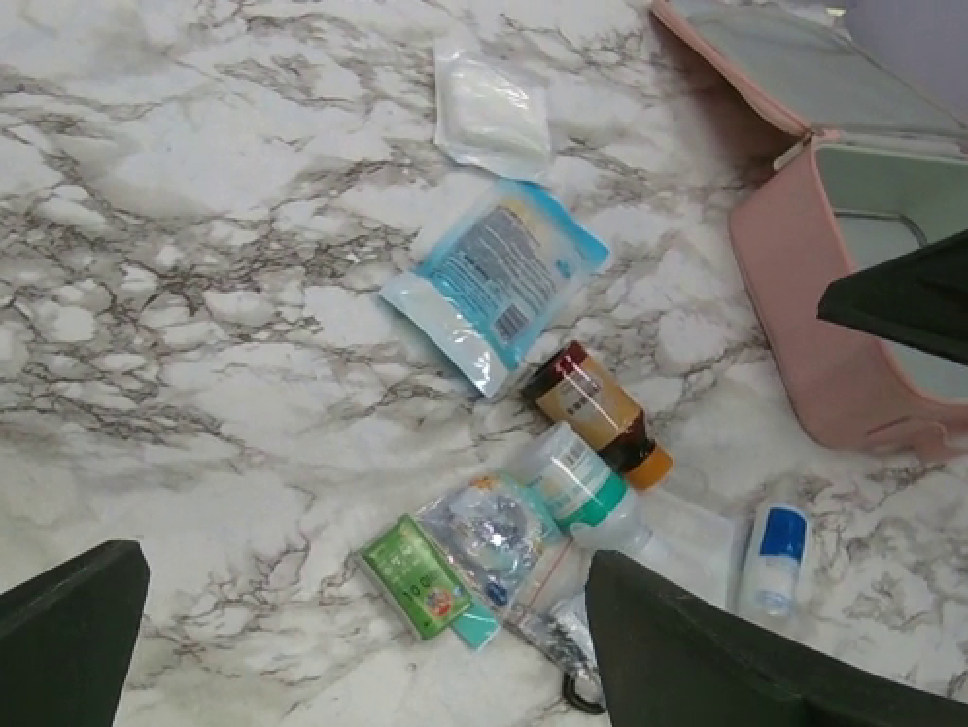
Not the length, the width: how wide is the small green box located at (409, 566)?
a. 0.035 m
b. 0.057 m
a

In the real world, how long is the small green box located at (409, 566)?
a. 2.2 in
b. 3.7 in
a

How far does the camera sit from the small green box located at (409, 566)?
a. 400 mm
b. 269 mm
a

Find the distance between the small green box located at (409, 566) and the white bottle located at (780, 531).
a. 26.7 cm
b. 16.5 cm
a

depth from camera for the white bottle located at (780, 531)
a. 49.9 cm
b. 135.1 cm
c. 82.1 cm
a

